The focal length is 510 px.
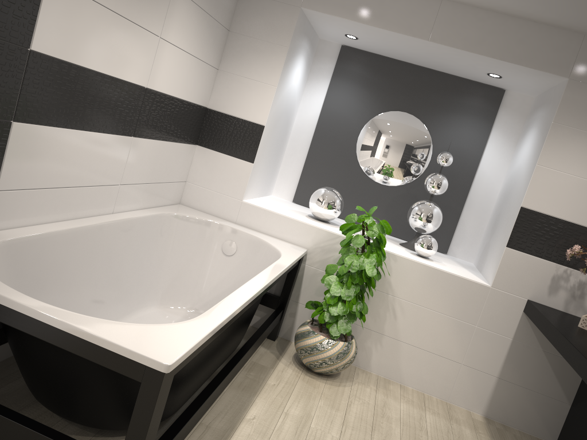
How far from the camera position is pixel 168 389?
1.52m

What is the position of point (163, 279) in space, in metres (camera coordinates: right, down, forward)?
(-0.87, 0.51, 3.40)

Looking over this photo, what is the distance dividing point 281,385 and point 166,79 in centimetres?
190

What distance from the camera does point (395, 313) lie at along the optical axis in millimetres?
3471

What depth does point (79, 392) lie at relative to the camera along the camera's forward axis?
182cm

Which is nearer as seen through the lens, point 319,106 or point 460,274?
point 460,274

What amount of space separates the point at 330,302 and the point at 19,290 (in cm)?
174

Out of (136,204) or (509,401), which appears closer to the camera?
(136,204)

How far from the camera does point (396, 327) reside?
11.4 feet

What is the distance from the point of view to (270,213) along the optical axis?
361 cm

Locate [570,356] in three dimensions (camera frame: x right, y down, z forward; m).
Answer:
(1.31, 0.73, 2.41)

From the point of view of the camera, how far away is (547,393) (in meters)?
3.30

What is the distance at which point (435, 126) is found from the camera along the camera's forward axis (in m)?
4.13

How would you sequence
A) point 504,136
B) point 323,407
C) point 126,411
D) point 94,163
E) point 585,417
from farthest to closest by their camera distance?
point 504,136, point 585,417, point 323,407, point 94,163, point 126,411

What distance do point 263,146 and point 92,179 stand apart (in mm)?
1429

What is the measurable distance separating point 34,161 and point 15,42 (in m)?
0.51

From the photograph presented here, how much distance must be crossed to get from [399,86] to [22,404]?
11.1ft

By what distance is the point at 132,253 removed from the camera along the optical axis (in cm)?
302

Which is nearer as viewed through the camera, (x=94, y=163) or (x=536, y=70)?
(x=94, y=163)

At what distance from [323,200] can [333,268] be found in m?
0.62

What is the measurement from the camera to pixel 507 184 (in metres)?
3.89

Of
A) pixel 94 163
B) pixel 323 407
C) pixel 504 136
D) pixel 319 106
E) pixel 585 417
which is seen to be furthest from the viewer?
pixel 319 106

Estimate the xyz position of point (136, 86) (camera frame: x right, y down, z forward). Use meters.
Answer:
(-0.83, -0.62, 2.69)
